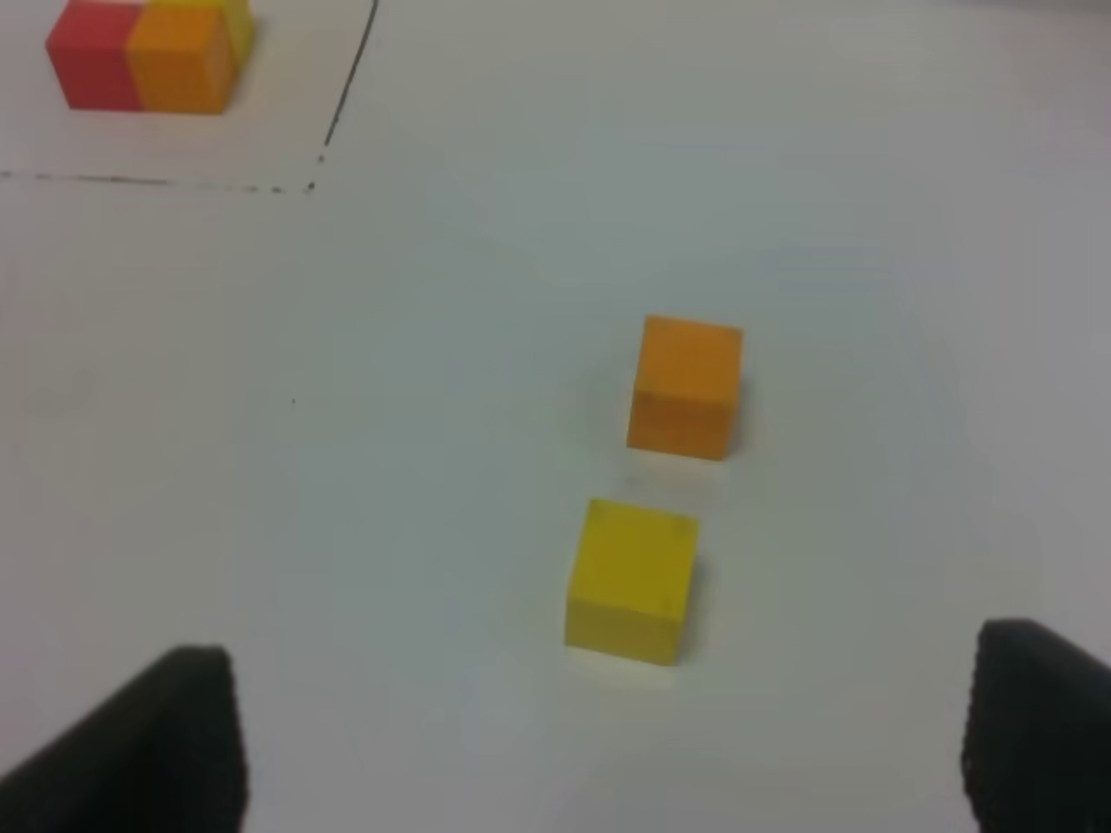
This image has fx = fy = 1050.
If a scanner moves across this frame left to right, which of the yellow cube at column 634, row 564 or the red template cube at column 87, row 44 gets scanned earlier?
Answer:
The red template cube.
With the camera looking straight north, which compass direction, west or east, leads from the yellow cube at column 634, row 564 toward the red template cube at column 87, row 44?
Answer:
West.
